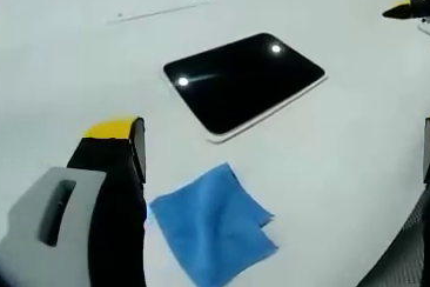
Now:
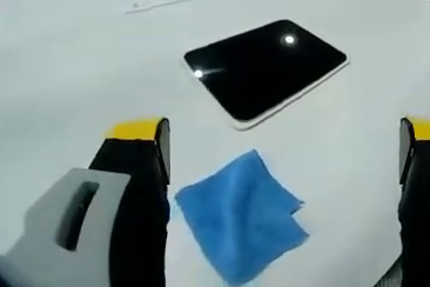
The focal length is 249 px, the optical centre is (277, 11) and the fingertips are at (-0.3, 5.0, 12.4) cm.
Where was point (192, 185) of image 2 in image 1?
[166, 194]
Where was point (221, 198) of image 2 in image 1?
[194, 209]
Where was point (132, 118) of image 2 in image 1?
[108, 118]
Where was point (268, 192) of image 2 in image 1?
[239, 205]
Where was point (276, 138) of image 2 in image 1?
[250, 152]
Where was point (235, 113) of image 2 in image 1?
[210, 126]
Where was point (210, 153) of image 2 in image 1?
[184, 165]
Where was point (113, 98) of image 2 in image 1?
[93, 106]
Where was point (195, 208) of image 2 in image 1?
[170, 217]
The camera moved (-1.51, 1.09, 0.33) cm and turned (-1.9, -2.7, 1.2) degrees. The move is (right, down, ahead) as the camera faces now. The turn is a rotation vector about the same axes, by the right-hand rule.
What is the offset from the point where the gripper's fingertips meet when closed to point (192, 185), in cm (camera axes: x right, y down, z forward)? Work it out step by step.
In image 1: (166, 194)
Lens distortion: too large to triangulate
Estimated depth ≈ 18.3 cm
Right of the camera ≈ -8.1 cm
Down from the camera ≈ 16.4 cm
Offset = (right, down, depth) − fingertips = (-8.1, 16.4, 18.3) − (-0.3, 5.0, 12.4) = (-7.8, 11.4, 5.9) cm
Would closing now pinch that exact spot? no
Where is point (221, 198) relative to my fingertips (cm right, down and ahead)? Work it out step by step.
In image 1: (194, 209)
Lens distortion: too large to triangulate
Estimated depth ≈ 17.2 cm
Right of the camera ≈ -5.0 cm
Down from the camera ≈ 16.7 cm
Offset = (right, down, depth) − fingertips = (-5.0, 16.7, 17.2) − (-0.3, 5.0, 12.4) = (-4.7, 11.7, 4.8) cm
Would closing now pinch that exact spot? no
